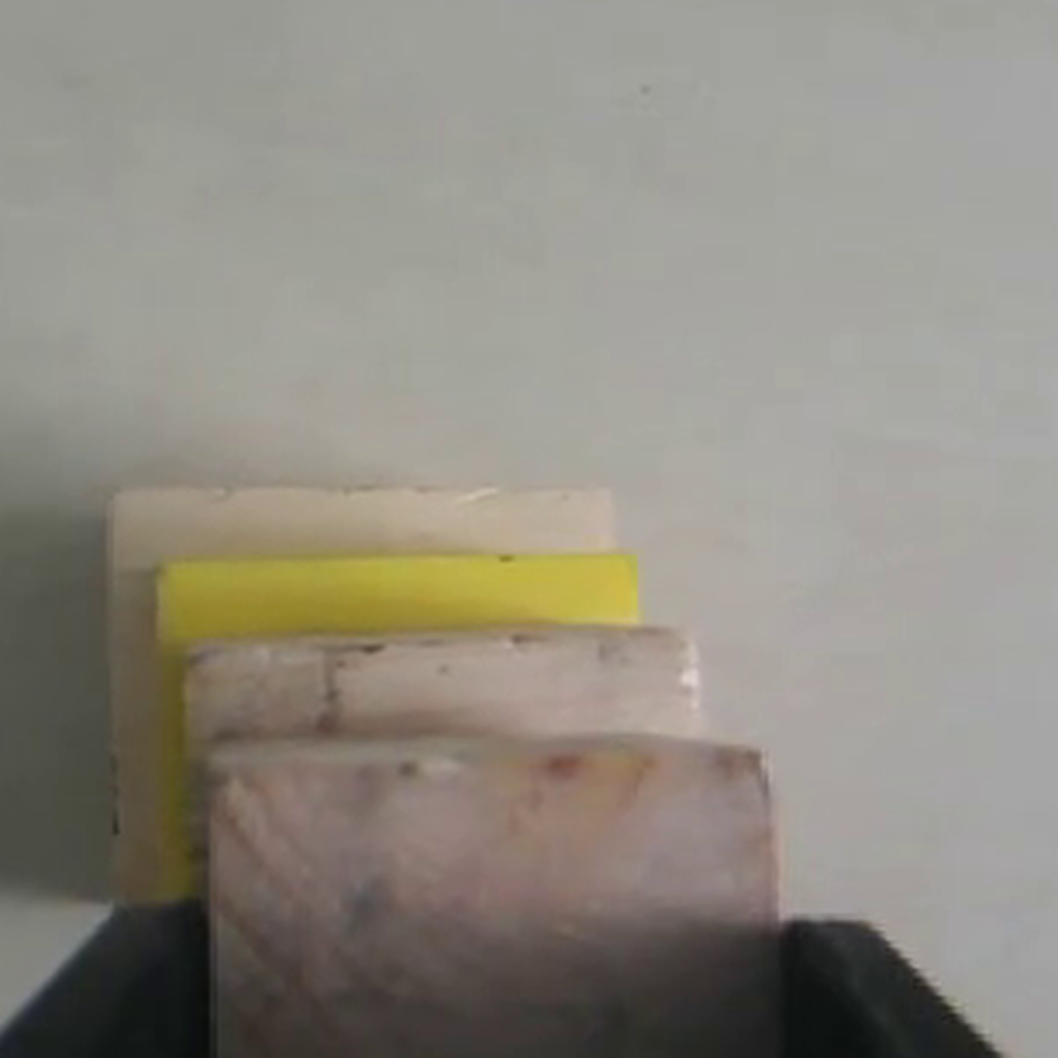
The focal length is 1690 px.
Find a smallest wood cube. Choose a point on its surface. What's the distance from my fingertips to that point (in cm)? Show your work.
Where the fingertips would meet: at (517, 1040), depth ≈ 12.0 cm
Smallest wood cube: at (504, 977), depth ≈ 10.4 cm
Ahead = object depth − fingertip depth = 10.4 − 12.0 = -1.6 cm
Right of the fingertips ≈ -0.1 cm
Down from the fingertips ≈ -0.8 cm
Straight-line distance = √(ahead² + right² + down²) = √((-1.6)² + (-0.1)² + (-0.8)²) = 1.8 cm
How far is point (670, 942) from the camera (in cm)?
11.2
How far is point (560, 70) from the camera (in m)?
0.354
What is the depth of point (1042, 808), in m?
0.371
